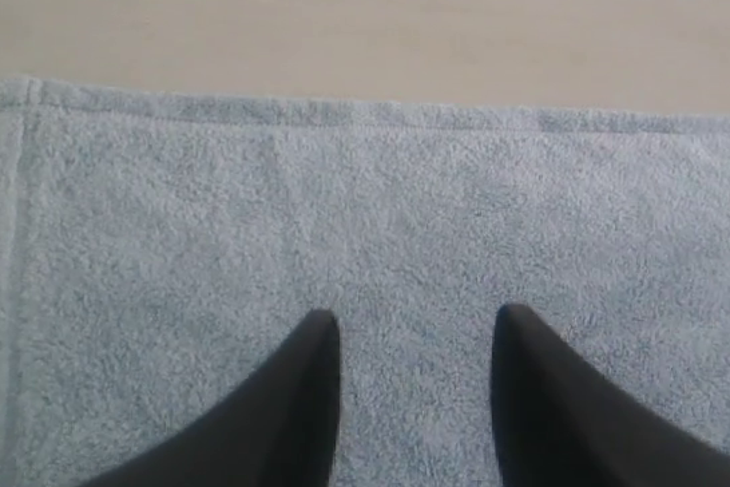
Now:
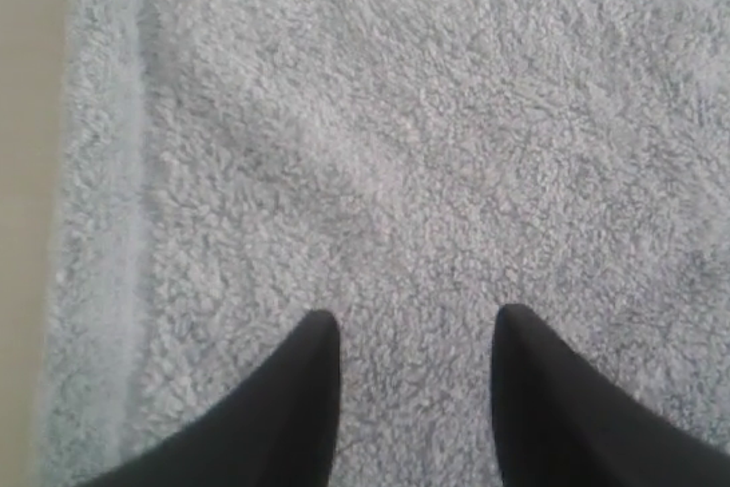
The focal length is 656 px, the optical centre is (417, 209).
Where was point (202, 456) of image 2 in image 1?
on the gripper
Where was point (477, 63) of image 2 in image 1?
hidden
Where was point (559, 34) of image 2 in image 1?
hidden
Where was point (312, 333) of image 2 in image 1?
on the gripper
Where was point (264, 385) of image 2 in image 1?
on the gripper
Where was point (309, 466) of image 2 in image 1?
on the gripper
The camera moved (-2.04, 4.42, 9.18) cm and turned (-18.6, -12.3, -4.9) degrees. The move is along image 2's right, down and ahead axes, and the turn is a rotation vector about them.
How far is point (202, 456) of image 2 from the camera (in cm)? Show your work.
Match in image 1: it moves with the camera, so can't triangulate
Estimated depth ≈ 6.9 cm
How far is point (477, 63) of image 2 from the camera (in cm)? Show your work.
Match in image 1: hidden, so can't triangulate
Estimated depth ≈ 18.9 cm
